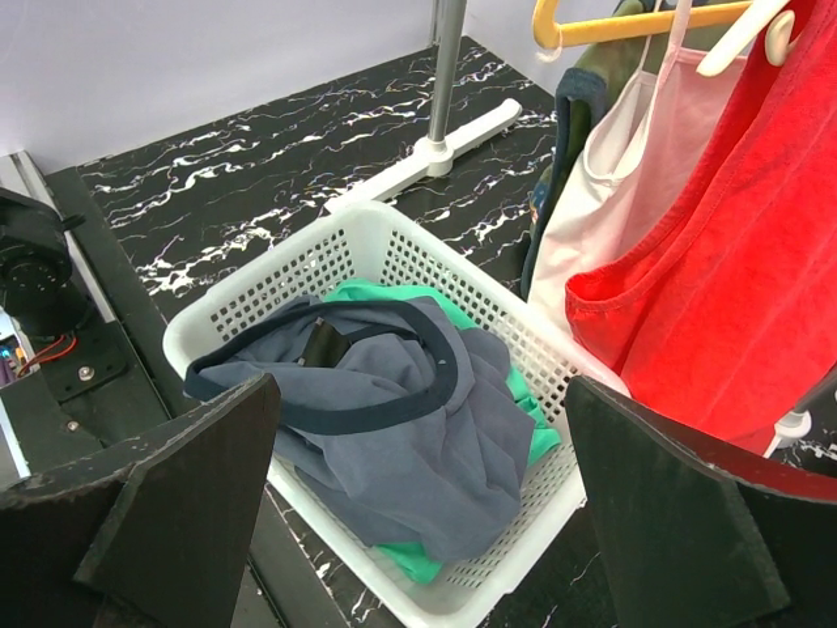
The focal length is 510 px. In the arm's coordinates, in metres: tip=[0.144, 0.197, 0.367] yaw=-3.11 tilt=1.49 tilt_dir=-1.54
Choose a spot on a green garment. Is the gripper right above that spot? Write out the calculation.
Green garment: pixel (408, 555)
Where the gripper would land: (397, 568)
Error right in the picture ≈ 0.008 m
Error up in the picture ≈ 0.011 m
Picture right, in the arm's axes = (cos(yaw), sin(yaw)) = (cos(-3.11), sin(-3.11)) = (-1.000, -0.032)
Picture up, in the arm's axes = (-sin(yaw), cos(yaw)) = (0.032, -1.000)
Move = error right × picture right + error up × picture up = 0.008 × (-1.000, -0.032) + 0.011 × (0.032, -1.000) = (-0.008, -0.011) m
Target = tip + move = (0.144, 0.197) + (-0.008, -0.011) = (0.136, 0.186) m
Distance to move = √((-0.008)² + (-0.011)²) = 0.014 m
Lined up (within 0.02 m)? 0.014 < 0.02, so yes
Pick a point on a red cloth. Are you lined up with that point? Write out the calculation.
Red cloth: pixel (713, 317)
Where the gripper would land: (397, 568)
Error right in the picture ≈ 0.220 m
Error up in the picture ≈ 0.141 m
Picture right, in the arm's axes = (cos(yaw), sin(yaw)) = (cos(-3.11), sin(-3.11)) = (-1.000, -0.032)
Picture up, in the arm's axes = (-sin(yaw), cos(yaw)) = (0.032, -1.000)
Move = error right × picture right + error up × picture up = 0.220 × (-1.000, -0.032) + 0.141 × (0.032, -1.000) = (-0.215, -0.148) m
Target = tip + move = (0.144, 0.197) + (-0.215, -0.148) = (-0.071, 0.049) m
Distance to move = √((-0.215)² + (-0.148)²) = 0.261 m
Lined up (within 0.02 m)? 0.261 ≥ 0.02, so no
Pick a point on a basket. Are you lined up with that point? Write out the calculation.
Basket: pixel (368, 241)
Where the gripper would land: (397, 568)
Error right in the picture ≈ -0.042 m
Error up in the picture ≈ 0.322 m
Picture right, in the arm's axes = (cos(yaw), sin(yaw)) = (cos(-3.11), sin(-3.11)) = (-1.000, -0.032)
Picture up, in the arm's axes = (-sin(yaw), cos(yaw)) = (0.032, -1.000)
Move = error right × picture right + error up × picture up = -0.042 × (-1.000, -0.032) + 0.322 × (0.032, -1.000) = (0.052, -0.321) m
Target = tip + move = (0.144, 0.197) + (0.052, -0.321) = (0.196, -0.124) m
Distance to move = √(0.052² + (-0.321)²) = 0.325 m
Lined up (within 0.02 m)? 0.325 ≥ 0.02, so no
